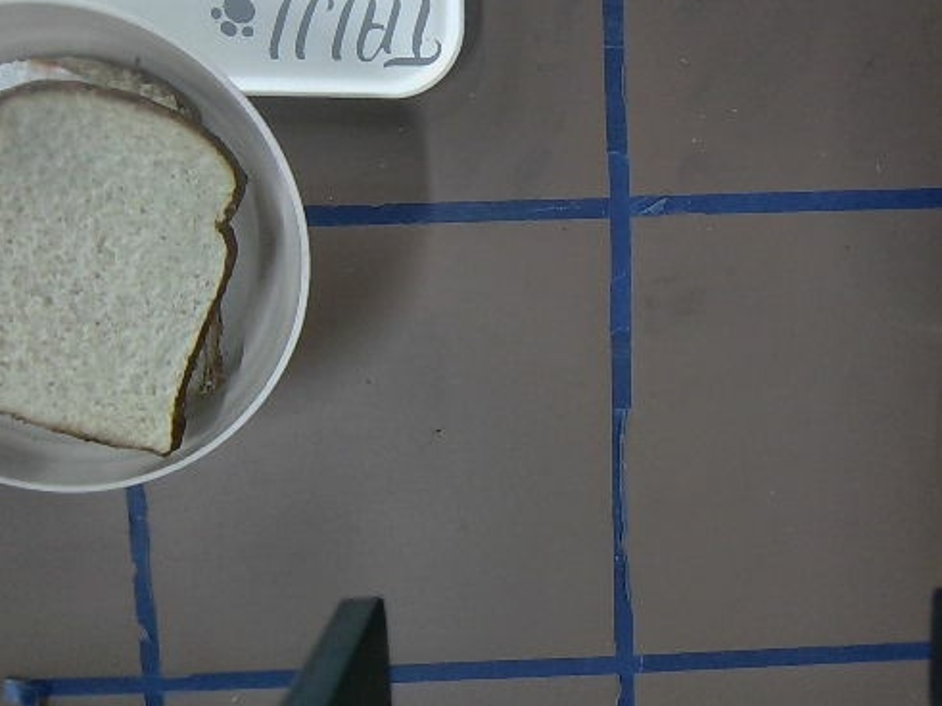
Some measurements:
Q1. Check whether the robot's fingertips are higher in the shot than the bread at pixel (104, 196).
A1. No.

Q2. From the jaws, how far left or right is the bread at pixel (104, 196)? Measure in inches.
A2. The arm's lateral step to align the jaws with the bread at pixel (104, 196) is 7.7in to the left.

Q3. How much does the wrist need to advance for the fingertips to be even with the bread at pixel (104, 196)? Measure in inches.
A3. The remaining forward travel before the fingers are even with the bread at pixel (104, 196) is 7.3in.

